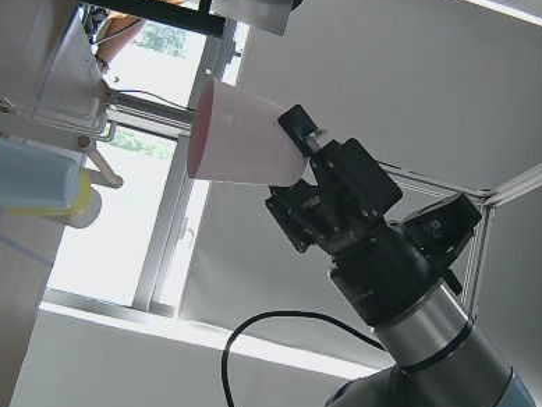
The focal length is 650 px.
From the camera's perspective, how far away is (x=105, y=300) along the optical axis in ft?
9.03

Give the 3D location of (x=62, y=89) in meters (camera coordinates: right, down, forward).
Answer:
(-0.360, -0.196, 1.171)

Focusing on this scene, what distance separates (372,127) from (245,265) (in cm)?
81.2

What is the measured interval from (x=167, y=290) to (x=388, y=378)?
2.30m

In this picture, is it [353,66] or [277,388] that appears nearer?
[277,388]

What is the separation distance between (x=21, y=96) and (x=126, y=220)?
188.1 centimetres

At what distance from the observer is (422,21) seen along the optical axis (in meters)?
2.88

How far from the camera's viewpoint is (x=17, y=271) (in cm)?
117.8

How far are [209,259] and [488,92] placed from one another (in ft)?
4.70

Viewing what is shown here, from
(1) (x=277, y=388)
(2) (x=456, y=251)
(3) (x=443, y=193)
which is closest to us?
(2) (x=456, y=251)

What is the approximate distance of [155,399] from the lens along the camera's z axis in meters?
2.48

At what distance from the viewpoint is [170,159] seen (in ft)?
9.48

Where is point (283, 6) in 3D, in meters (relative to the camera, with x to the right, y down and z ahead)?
(0.024, -0.359, 1.208)

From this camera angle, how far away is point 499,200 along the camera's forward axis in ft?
4.76

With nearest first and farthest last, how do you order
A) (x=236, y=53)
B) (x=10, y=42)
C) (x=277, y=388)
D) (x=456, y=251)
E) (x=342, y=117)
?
(x=456, y=251) < (x=10, y=42) < (x=277, y=388) < (x=342, y=117) < (x=236, y=53)

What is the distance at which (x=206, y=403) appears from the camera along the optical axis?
2.49 m

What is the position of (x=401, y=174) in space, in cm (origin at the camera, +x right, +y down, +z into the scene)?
(30.2, -6.6, 148.3)

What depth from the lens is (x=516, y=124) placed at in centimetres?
284.9

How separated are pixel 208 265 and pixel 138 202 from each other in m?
0.46

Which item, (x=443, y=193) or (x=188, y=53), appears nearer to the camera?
(x=443, y=193)

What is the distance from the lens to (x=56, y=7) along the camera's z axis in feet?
3.42

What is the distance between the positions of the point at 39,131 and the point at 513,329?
7.957 ft
